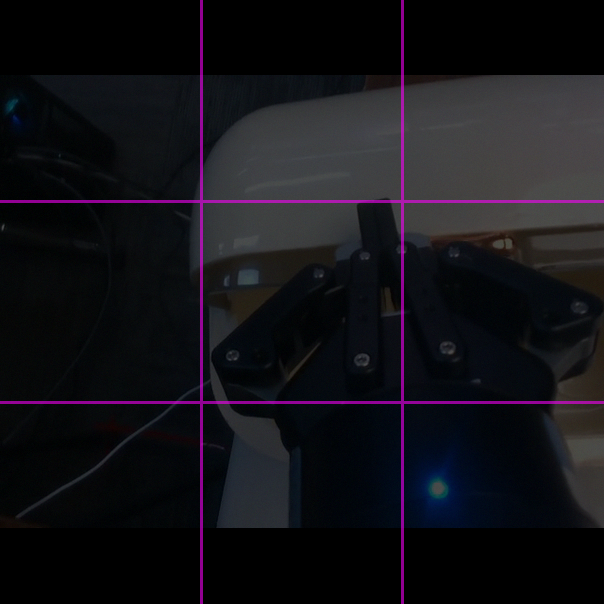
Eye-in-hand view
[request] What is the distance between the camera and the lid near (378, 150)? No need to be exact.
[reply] 28 cm
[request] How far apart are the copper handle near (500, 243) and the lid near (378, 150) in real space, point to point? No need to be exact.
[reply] 7 cm
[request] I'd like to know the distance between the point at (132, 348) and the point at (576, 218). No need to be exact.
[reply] 131 cm
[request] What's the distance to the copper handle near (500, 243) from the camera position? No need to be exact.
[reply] 26 cm
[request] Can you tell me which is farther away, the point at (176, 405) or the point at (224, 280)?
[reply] The point at (176, 405)
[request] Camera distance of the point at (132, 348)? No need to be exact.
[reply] 143 cm
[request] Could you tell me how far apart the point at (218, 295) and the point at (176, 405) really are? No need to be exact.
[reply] 101 cm
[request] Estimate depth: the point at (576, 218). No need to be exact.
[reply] 25 cm
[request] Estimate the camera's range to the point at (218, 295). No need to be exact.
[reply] 36 cm
